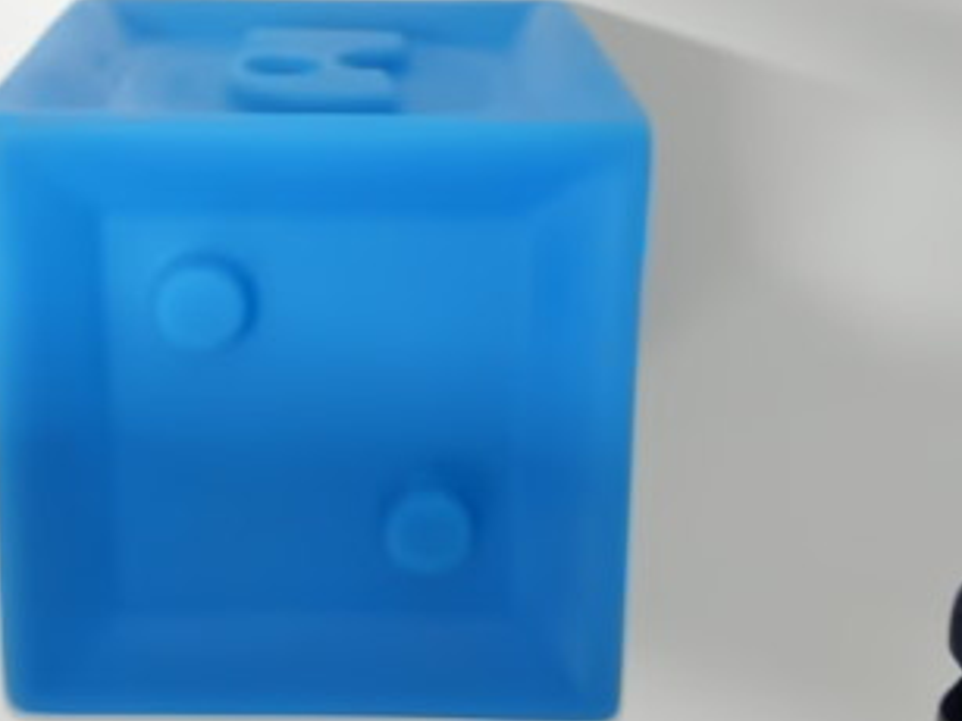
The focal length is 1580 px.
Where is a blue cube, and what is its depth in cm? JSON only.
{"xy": [308, 246], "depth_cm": 12.7}
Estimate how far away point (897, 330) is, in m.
0.182
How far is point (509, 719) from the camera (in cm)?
13.7
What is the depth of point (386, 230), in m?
0.127
